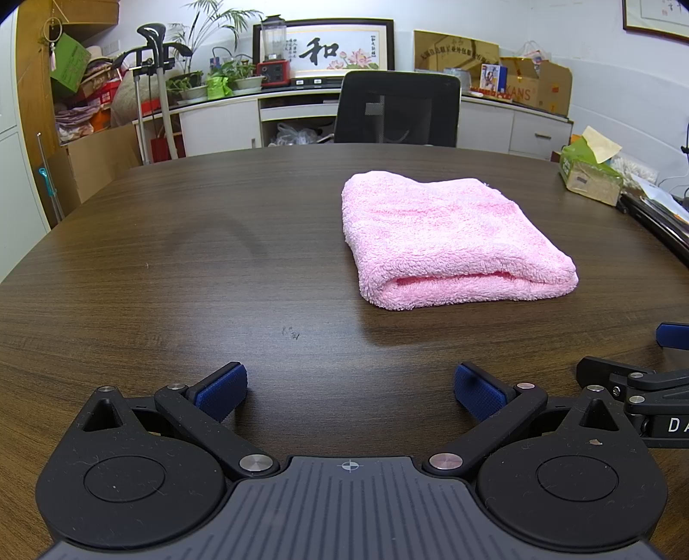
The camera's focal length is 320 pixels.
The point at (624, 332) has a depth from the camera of 7 inches.
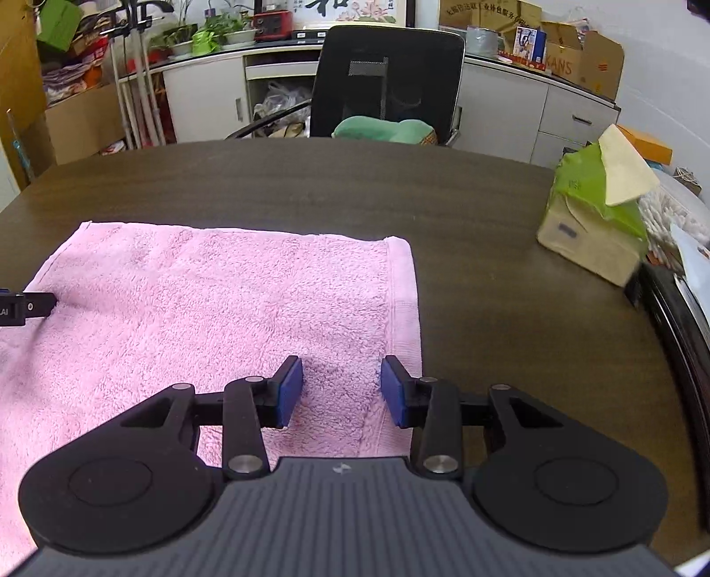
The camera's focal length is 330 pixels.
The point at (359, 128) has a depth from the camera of 31 inches.
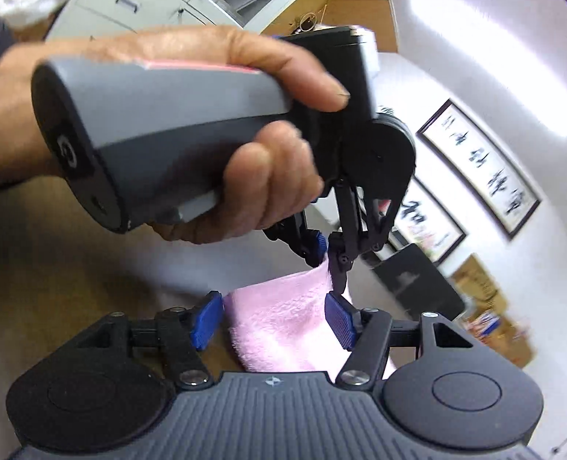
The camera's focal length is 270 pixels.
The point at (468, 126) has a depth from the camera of 71 inches.
